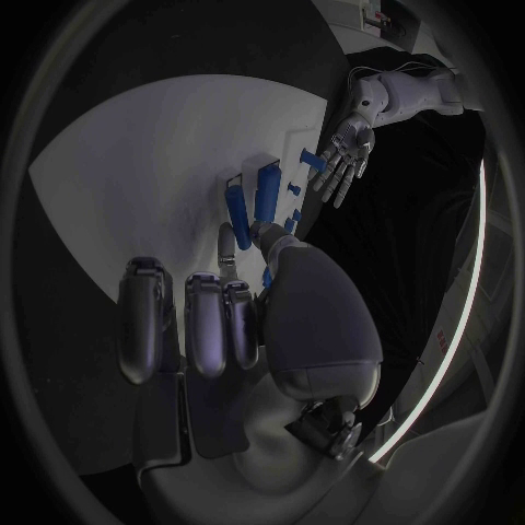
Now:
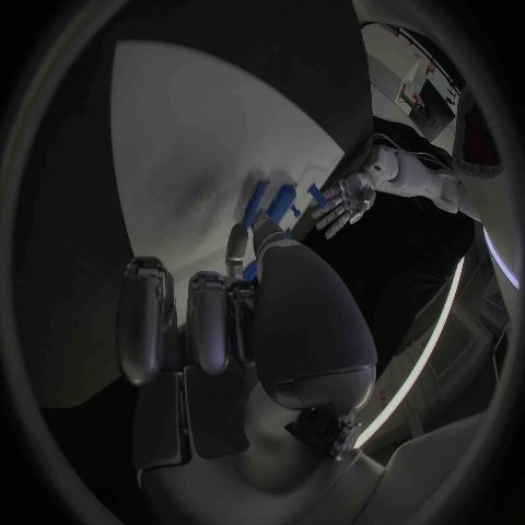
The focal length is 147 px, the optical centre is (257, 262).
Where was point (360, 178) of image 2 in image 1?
[352, 124]
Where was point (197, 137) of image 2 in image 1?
[135, 195]
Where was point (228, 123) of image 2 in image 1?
[158, 161]
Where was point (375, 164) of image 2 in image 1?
[362, 100]
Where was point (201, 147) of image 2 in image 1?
[145, 200]
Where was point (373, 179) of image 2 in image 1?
[366, 118]
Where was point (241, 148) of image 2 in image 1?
[188, 172]
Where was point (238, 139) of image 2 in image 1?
[180, 166]
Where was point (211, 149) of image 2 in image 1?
[156, 195]
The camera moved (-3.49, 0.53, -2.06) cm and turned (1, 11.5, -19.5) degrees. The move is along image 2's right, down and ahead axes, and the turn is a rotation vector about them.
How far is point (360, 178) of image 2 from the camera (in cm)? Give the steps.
Same point in image 1: (352, 124)
Lens distortion: too large to triangulate
Depth ≈ 31.7 cm
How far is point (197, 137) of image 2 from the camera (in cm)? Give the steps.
Same point in image 1: (135, 195)
Lens distortion: too large to triangulate
Depth ≈ 7.5 cm
